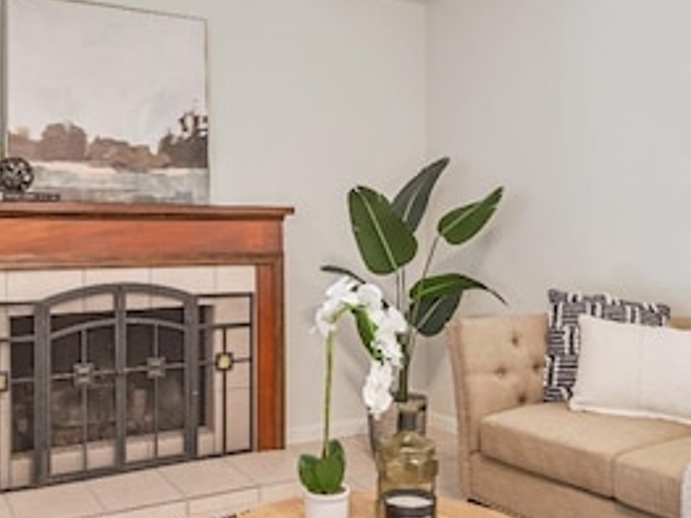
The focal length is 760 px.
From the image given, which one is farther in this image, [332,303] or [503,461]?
[503,461]

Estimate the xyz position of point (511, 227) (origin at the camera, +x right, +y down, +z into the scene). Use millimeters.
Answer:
(873, -173, 4091)

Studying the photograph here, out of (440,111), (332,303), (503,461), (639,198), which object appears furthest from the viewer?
(440,111)

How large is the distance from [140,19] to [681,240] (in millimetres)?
2725

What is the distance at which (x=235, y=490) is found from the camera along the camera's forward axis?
328 centimetres

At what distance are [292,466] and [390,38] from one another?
2.55 metres

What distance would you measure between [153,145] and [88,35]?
1.99 feet

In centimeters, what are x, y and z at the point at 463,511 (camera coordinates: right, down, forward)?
(32, 68, 212)

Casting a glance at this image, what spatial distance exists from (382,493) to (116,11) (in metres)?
2.79

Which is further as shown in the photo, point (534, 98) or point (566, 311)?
point (534, 98)

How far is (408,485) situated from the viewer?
1.89 meters

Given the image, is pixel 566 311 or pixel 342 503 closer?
pixel 342 503

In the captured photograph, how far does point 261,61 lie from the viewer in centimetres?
411

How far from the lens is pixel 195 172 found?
3.88 m

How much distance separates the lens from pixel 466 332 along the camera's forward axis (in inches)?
120

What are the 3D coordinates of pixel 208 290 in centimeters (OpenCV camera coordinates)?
(-68, 15, 371)

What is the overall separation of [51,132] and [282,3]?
1485 mm

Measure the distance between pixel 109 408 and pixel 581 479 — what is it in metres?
2.09

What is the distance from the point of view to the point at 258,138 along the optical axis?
4114 millimetres

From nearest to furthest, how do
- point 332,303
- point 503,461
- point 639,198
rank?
1. point 332,303
2. point 503,461
3. point 639,198

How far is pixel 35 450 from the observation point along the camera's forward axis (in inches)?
129

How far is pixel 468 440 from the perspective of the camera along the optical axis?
3.05m

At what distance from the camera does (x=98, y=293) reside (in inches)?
135
